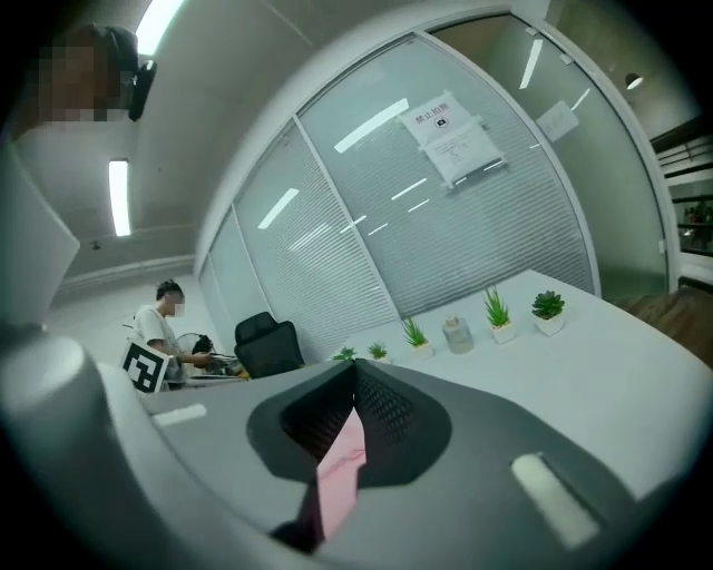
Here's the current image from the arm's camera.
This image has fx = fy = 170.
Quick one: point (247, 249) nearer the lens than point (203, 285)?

yes

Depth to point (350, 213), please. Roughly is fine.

94 cm

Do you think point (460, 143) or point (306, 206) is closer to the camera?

point (460, 143)

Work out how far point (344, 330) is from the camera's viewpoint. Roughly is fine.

111 cm

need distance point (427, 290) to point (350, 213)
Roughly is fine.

60 cm

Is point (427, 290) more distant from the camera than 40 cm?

yes

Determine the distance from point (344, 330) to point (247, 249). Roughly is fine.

123 cm

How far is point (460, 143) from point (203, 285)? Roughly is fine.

385 cm

